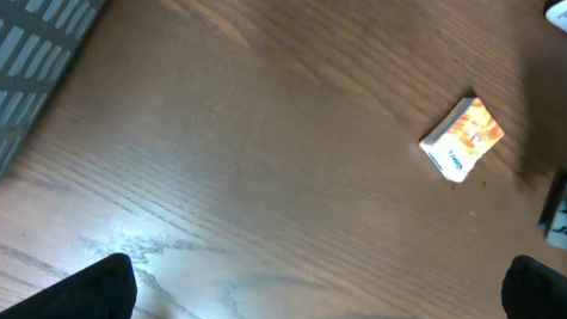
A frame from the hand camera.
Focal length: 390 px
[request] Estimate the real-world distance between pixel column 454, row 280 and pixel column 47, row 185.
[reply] 16.1 inches
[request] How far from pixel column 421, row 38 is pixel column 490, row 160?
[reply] 6.1 inches
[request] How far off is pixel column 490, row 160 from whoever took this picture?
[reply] 16.2 inches
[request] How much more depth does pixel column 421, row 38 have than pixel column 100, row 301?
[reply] 11.8 inches
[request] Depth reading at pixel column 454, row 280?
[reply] 16.3 inches
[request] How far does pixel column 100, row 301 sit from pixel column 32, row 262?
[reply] 12.7 inches
